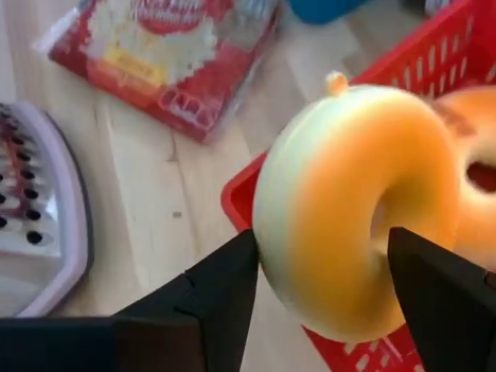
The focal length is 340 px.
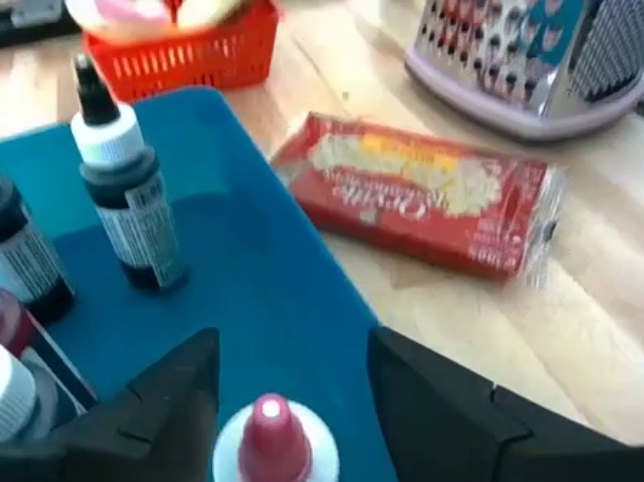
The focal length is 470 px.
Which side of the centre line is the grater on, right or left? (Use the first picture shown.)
Left.
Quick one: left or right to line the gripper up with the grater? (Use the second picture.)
Right.
